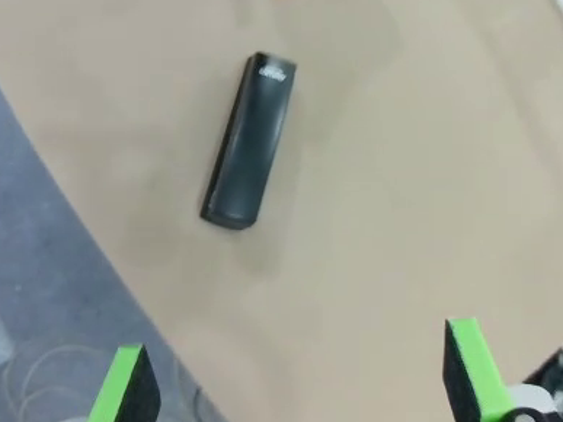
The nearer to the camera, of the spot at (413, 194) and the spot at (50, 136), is the spot at (50, 136).
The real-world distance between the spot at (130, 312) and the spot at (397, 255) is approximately 1002 mm.
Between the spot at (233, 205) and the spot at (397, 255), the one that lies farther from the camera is the spot at (397, 255).
